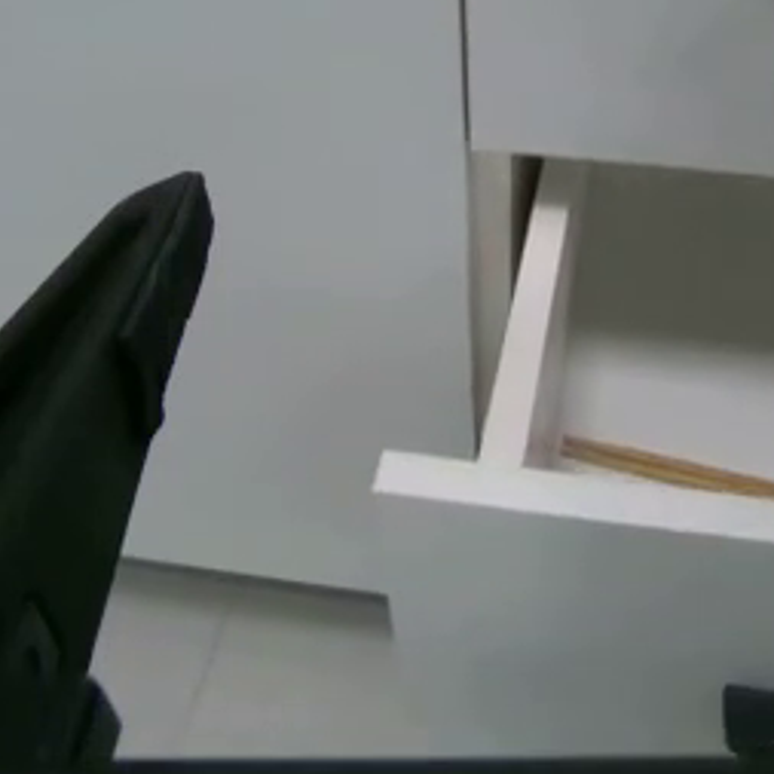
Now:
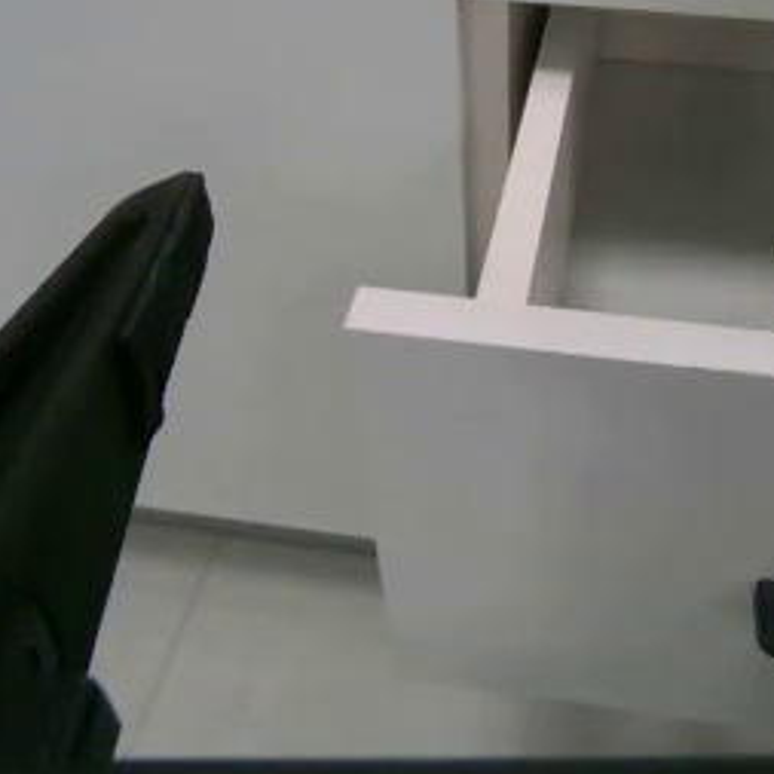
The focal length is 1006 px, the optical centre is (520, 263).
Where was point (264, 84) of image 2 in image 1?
[291, 215]
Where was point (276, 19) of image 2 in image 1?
[303, 164]
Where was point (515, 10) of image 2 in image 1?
[516, 161]
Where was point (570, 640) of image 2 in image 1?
[563, 724]
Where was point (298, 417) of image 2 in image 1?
[316, 489]
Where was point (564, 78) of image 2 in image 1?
[560, 213]
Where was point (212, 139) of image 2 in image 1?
[243, 258]
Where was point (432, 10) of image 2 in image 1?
[442, 160]
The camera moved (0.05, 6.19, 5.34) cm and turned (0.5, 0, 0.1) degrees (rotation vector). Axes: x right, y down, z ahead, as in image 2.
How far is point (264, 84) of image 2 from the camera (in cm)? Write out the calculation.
Same point in image 1: (291, 215)
Lens distortion: small
Without the rotation = (291, 215) rotated by (-0.5, 0, -0.1) degrees = (291, 224)
Disparity in y = 224 − 84 = 140 px
Pixels from centre = 224 − 263 = -39 px
Depth = (focal length × move down − pixels from centre × move ahead) ÷ disparity = (1006 × 6.19 − (-39) × 5.34) ÷ 140 = (6227.14 − (-208.26)) ÷ 140 = 6435.4 ÷ 140 = 46.0 cm
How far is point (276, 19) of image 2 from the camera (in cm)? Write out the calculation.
Same point in image 1: (303, 164)
Lens distortion: small
Without the rotation = (303, 164) rotated by (-0.5, 0, -0.1) degrees = (303, 173)
Disparity in y = 173 − 19 = 154 px
Pixels from centre = 173 − 263 = -90 px
Depth = (focal length × move down − pixels from centre × move ahead) ÷ disparity = (1006 × 6.19 − (-90) × 5.34) ÷ 154 = (6227.14 − (-480.6)) ÷ 154 = 6707.74 ÷ 154 = 43.6 cm
